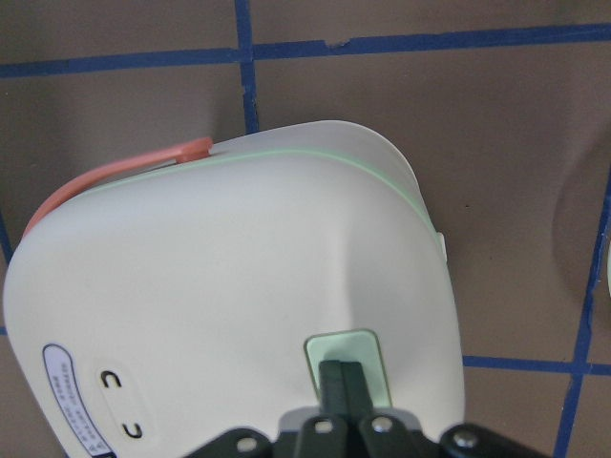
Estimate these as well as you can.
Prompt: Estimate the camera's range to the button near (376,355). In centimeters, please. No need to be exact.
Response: 15cm

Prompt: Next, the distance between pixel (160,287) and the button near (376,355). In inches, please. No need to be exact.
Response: 3in

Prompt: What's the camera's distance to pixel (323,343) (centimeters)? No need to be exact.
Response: 15cm

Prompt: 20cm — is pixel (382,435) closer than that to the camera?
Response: Yes

